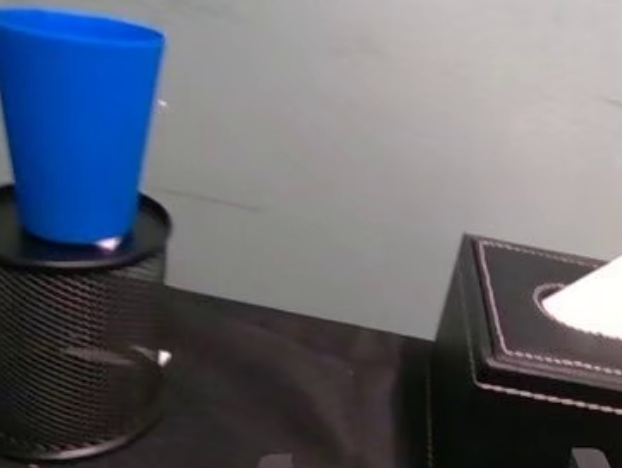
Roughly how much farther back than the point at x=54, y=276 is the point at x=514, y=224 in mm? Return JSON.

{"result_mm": 395}

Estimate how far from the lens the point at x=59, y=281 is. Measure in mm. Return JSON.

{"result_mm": 263}

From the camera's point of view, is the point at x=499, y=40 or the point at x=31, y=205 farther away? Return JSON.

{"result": "point at x=499, y=40"}

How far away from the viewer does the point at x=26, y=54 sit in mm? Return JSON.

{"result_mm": 246}

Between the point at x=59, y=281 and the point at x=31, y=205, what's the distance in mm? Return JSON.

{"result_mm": 33}

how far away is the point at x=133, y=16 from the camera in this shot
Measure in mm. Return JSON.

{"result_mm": 650}

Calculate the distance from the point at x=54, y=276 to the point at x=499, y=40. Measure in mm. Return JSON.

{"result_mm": 463}

